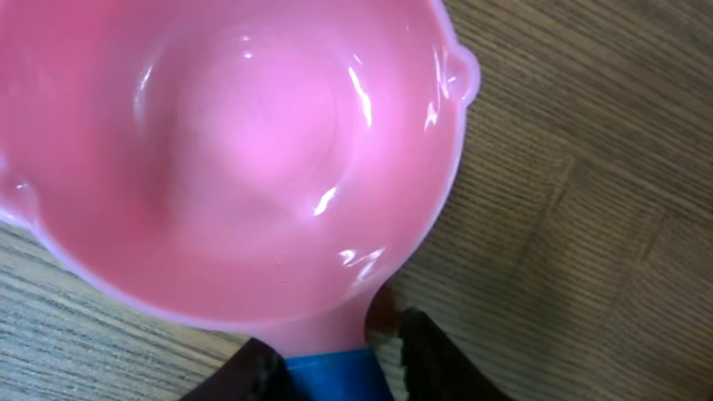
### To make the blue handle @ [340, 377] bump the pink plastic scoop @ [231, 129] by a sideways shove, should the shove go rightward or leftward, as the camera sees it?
Leftward

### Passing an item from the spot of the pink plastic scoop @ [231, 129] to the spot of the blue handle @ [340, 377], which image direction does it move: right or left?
Right

